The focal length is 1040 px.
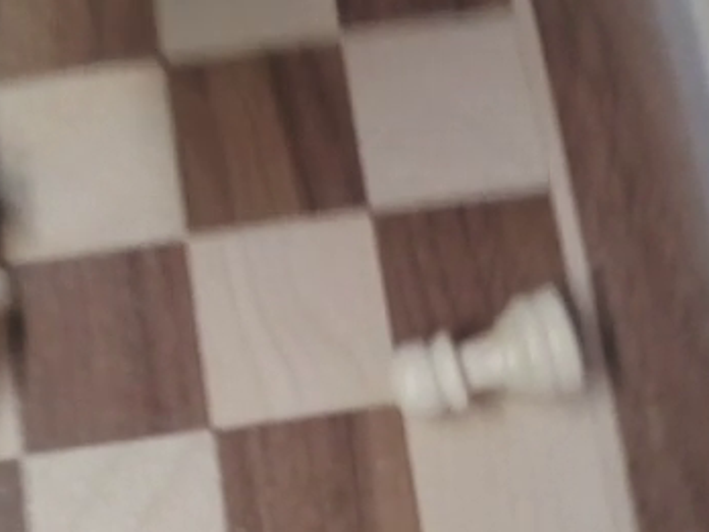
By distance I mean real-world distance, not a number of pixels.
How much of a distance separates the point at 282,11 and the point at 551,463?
0.086 metres

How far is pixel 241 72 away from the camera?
17.0 cm

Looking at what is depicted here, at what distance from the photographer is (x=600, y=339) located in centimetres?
16.3

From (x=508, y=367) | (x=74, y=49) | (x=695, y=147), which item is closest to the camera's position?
(x=508, y=367)

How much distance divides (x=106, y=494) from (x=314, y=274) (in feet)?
0.154

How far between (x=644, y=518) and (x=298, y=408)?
5.7cm

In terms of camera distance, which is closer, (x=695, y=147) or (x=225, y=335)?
(x=225, y=335)

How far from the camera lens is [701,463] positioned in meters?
0.159

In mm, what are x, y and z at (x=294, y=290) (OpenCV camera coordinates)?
(-9, 4, 163)

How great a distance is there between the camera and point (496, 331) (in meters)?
0.154

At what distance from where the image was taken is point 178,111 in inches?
6.63

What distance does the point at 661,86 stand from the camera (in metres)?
0.172

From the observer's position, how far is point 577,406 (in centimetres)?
16.0

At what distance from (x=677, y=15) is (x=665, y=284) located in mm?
67

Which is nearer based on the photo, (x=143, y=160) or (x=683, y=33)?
(x=143, y=160)

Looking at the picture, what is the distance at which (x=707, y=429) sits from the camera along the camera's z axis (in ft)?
0.525

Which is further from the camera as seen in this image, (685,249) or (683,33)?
(683,33)

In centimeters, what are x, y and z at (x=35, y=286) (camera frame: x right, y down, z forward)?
(-5.1, 0.3, 16.1)

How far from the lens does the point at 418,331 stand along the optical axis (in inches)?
6.38

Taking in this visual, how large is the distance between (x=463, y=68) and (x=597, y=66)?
0.023m

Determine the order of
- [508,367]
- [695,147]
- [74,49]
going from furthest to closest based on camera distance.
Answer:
[695,147], [74,49], [508,367]

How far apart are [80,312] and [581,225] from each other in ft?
0.267

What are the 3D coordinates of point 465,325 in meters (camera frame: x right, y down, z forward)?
(0.017, 0.009, 0.162)
